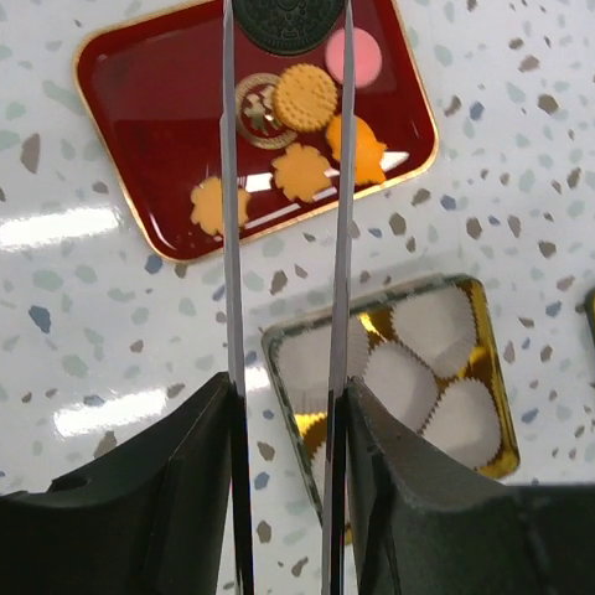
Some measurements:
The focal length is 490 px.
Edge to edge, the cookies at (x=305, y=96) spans 47 mm.
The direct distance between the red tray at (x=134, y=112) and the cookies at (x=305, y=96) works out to 125 mm.
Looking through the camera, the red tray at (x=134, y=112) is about 347 mm away.
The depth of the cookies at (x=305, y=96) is 360 mm.
